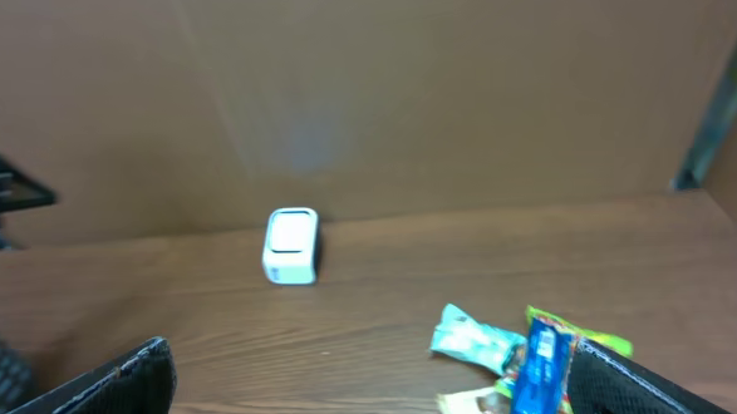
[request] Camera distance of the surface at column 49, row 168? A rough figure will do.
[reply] Roughly 81 centimeters.
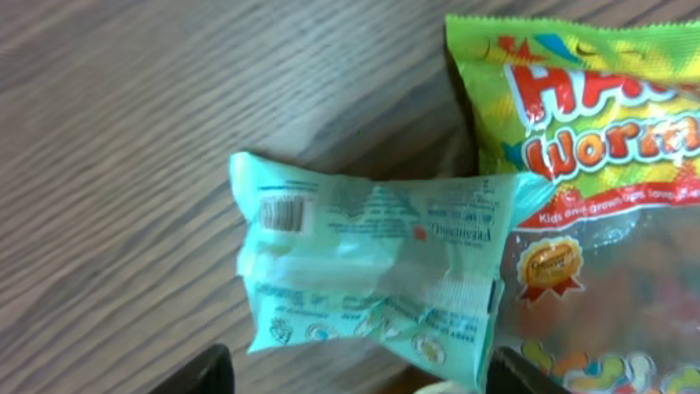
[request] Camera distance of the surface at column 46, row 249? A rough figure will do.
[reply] Roughly 22 centimeters.
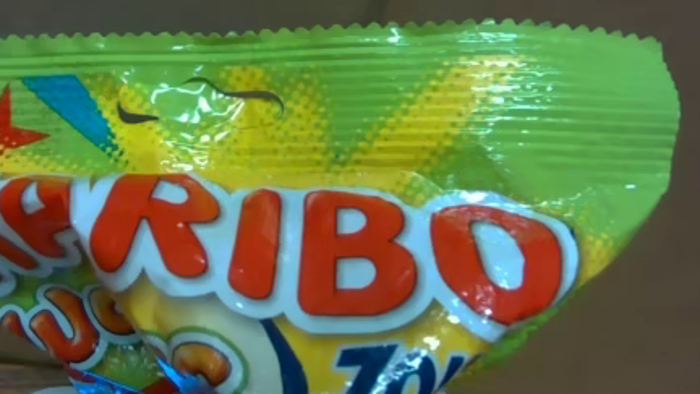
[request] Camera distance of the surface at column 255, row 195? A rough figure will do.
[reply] Roughly 8 centimeters.
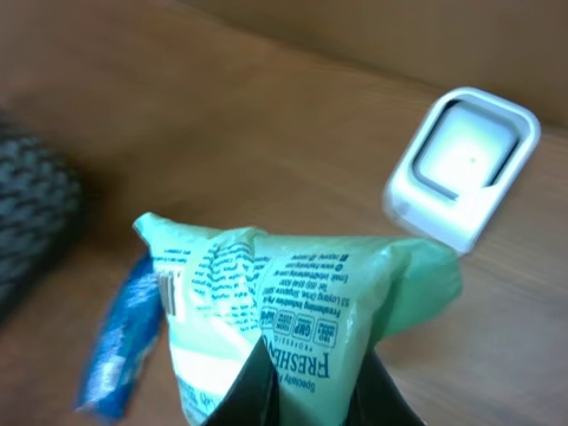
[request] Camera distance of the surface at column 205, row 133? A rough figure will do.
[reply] Roughly 54 centimeters.
